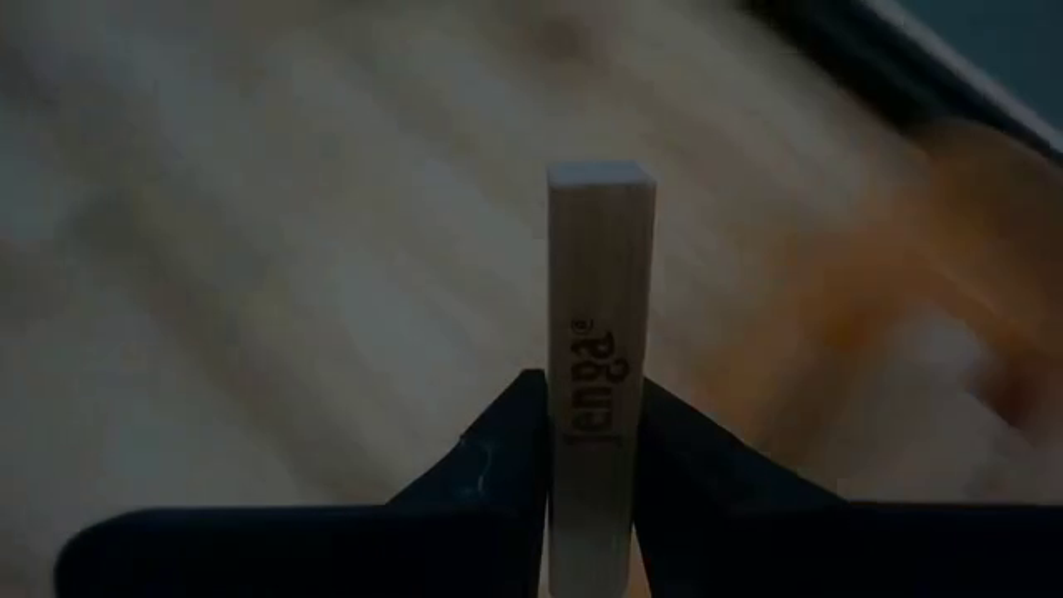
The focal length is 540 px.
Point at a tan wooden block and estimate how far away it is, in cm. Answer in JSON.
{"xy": [598, 334], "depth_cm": 7.5}
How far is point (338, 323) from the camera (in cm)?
23.3
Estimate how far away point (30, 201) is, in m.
0.248
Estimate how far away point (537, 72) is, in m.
0.235
